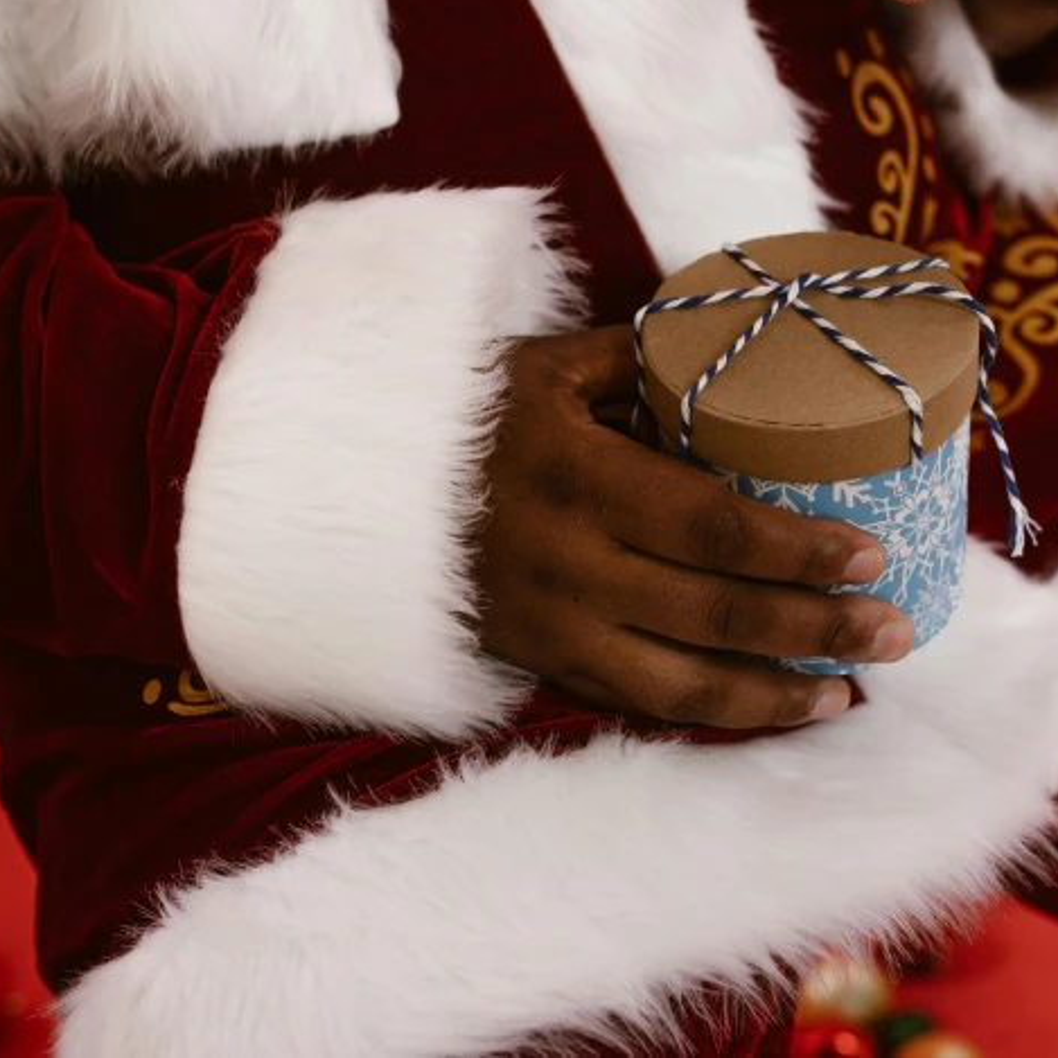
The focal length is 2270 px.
Can you estimate how wide the gift box at pixel (x=835, y=395) actually is?
(a) 14.2 cm (b) 8.4 cm
(b)
Tell me how long the white fur cuff at pixel (x=359, y=461) is, end to end.
(a) 69.6 cm (b) 15.2 cm (c) 32.6 cm (d) 148.7 cm
(b)
Give an estimate of the overall length of the gift box at pixel (x=835, y=395).
(a) 11.9 cm (b) 3.6 cm (c) 6.6 cm (d) 2.0 cm
(a)
The twine bow: how wide?
(a) 4.9 cm (b) 10.6 cm
(b)
